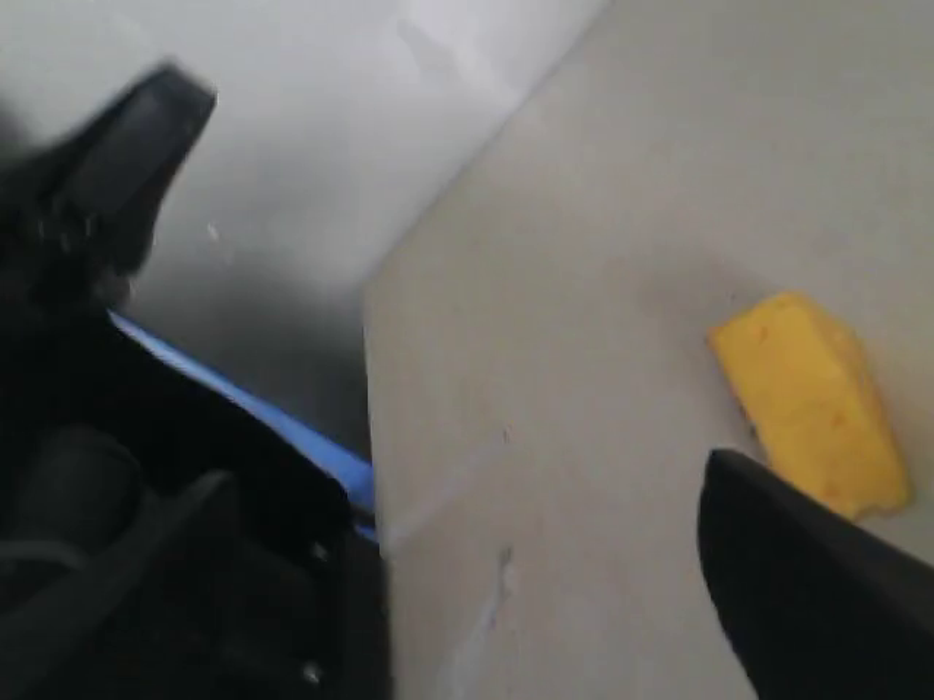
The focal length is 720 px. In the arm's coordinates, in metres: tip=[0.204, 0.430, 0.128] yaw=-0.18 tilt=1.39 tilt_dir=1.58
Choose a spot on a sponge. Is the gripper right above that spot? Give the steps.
Sponge: at (810, 401)
Spot straight below the gripper: below the picture
Offset right in the picture ≈ 0.043 m
Offset up in the picture ≈ 0.081 m
Picture right, in the arm's axes = (cos(yaw), sin(yaw)) = (cos(-0.18), sin(-0.18)) = (0.984, -0.179)
Picture up, in the arm's axes = (-sin(yaw), cos(yaw)) = (0.179, 0.984)
Move = offset right * picture right + offset up * picture up = 0.043 * (0.984, -0.179) + 0.081 * (0.179, 0.984) = (0.057, 0.072) m
New position = tip + move = (0.204, 0.430) + (0.057, 0.072) = (0.261, 0.502) m
Distance to move = sqrt(0.057^2 + 0.072^2) = 0.092 m
Lined up (within 0.02 m)? 0.092 >= 0.02, so no
